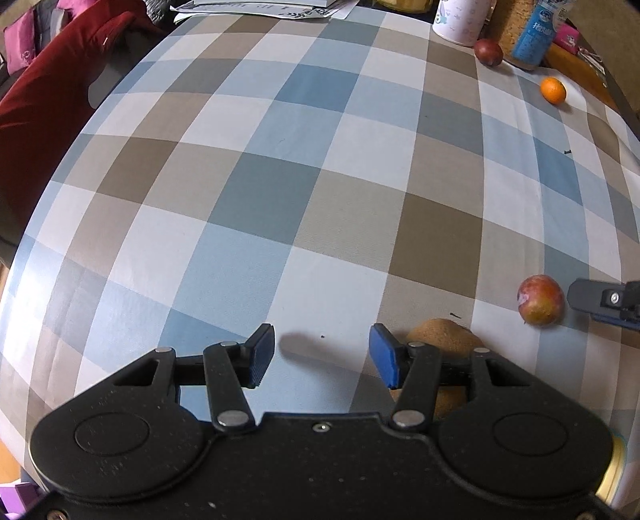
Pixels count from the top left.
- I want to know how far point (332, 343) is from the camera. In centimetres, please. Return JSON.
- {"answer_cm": 17.6}
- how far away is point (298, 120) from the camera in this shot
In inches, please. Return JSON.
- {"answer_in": 9.1}
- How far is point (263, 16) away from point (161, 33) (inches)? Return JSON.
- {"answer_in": 8.1}
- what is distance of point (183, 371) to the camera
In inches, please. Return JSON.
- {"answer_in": 3.7}
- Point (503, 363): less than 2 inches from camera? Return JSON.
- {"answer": false}
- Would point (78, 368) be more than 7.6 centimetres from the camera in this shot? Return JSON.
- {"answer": true}
